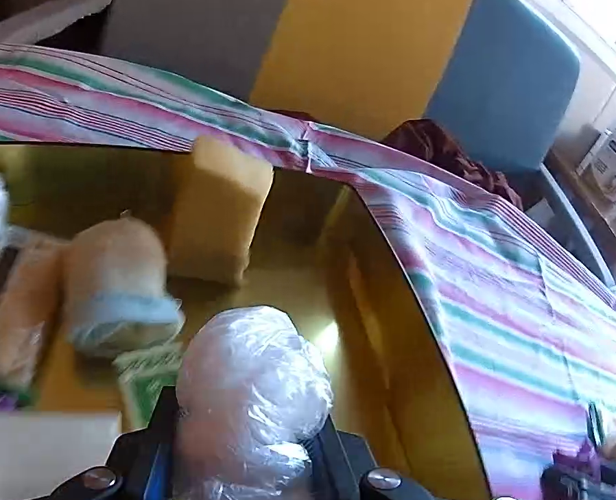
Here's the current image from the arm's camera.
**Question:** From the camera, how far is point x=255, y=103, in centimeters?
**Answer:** 88.3

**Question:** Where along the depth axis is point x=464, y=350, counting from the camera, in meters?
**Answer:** 0.316

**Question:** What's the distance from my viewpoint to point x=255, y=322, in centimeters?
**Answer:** 11.3

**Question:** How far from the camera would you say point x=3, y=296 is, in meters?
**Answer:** 0.165

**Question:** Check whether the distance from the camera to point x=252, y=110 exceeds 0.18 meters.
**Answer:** Yes

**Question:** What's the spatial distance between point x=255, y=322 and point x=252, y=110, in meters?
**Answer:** 0.363

